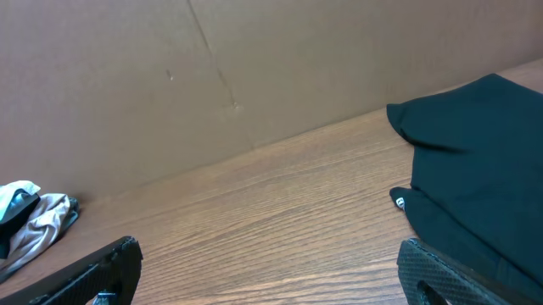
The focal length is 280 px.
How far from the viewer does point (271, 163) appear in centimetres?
56.4

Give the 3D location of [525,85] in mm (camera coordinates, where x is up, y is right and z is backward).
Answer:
(114, 441, -469)

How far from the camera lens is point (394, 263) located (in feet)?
0.904

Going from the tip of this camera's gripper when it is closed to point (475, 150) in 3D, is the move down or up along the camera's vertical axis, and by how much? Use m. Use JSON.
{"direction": "up", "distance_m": 0.036}

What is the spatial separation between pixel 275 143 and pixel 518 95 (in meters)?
0.438

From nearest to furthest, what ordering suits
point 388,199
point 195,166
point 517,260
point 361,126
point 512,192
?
point 517,260 → point 512,192 → point 388,199 → point 361,126 → point 195,166

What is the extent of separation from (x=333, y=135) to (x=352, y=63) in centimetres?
14.9

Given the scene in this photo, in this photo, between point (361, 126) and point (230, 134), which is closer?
point (361, 126)

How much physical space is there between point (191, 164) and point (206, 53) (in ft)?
0.899

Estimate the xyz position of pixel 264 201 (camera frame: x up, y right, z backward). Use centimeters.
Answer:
(-8.2, -0.8, -45.4)

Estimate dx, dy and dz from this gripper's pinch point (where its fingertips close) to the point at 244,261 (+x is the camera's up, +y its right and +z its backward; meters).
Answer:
(-0.106, -0.031, -0.257)

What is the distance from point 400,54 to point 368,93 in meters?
0.095

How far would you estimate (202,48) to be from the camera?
539 millimetres

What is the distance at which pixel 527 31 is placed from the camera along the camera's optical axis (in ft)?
1.708

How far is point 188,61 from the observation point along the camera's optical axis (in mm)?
552

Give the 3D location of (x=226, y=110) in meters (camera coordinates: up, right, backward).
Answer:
(0.090, -0.094, -0.605)

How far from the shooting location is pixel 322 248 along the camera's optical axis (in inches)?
12.76

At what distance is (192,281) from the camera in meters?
0.354

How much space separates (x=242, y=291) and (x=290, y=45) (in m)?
0.435

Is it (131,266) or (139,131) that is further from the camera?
(139,131)

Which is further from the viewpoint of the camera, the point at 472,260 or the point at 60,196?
the point at 60,196

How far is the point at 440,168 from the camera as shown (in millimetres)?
357

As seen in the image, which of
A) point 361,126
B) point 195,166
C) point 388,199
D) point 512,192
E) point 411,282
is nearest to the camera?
point 411,282

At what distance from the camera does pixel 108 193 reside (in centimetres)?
73.7

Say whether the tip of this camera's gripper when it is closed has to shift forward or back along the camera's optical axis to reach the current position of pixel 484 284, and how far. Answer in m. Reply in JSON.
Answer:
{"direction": "back", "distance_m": 0.034}

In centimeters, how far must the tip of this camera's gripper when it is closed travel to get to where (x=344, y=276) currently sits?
22.4

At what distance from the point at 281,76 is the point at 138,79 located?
297 mm
